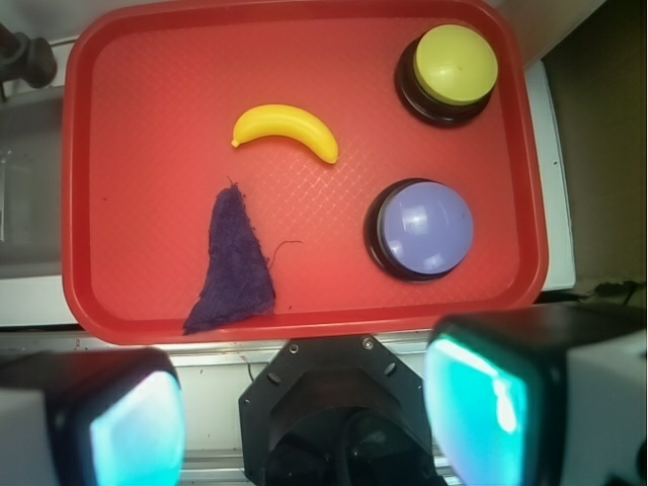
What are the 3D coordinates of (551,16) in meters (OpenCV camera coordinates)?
(0.205, -0.195, 0.251)

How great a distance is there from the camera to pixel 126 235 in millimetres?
289

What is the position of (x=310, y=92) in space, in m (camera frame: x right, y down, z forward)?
(0.002, -0.140, 0.299)

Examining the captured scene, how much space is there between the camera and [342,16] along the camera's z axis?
0.30 meters

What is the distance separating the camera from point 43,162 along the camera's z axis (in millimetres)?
299

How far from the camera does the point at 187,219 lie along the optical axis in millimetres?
291

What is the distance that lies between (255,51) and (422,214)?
21.2cm

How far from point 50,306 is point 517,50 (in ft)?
1.63

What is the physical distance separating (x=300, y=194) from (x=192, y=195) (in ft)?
0.31

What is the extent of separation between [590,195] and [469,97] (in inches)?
5.71

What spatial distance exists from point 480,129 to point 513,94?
4.5cm

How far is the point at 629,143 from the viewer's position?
238 millimetres

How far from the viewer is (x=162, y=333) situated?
0.28m

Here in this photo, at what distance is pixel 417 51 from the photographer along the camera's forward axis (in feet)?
0.89

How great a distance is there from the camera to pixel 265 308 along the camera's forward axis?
28.1 cm

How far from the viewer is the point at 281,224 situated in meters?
0.29

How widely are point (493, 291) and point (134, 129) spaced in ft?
1.17

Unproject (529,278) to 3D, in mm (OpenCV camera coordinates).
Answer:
(195, 27, 285)
